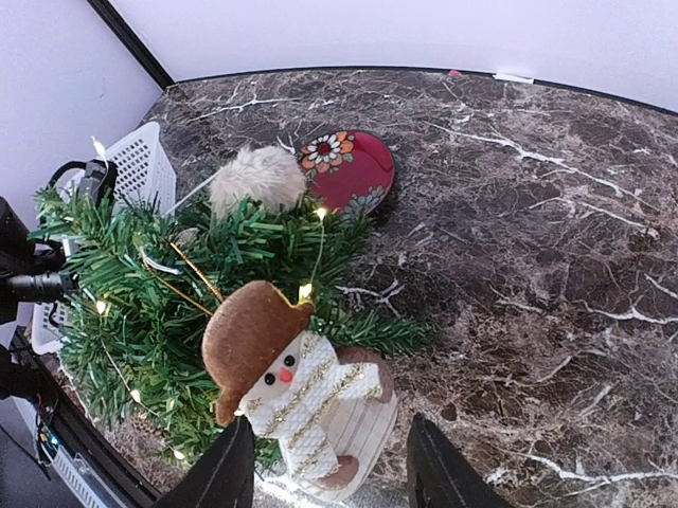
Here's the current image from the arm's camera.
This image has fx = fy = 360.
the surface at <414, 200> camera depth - 418 millimetres.
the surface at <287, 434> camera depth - 136 millimetres.
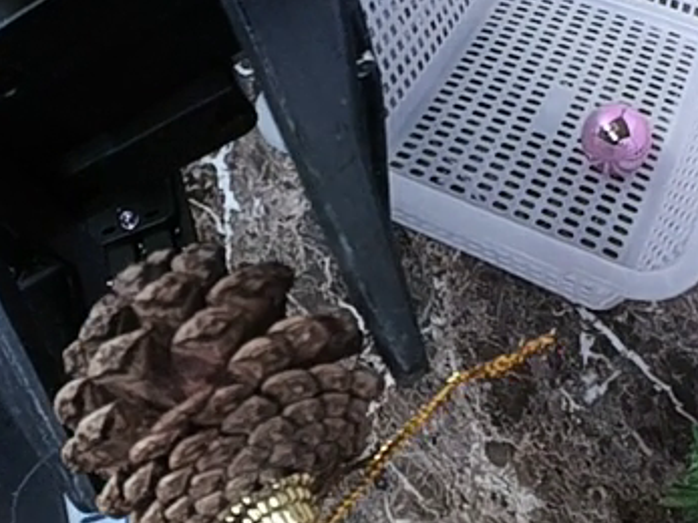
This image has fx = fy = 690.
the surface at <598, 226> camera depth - 425 millimetres.
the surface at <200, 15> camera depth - 124 millimetres.
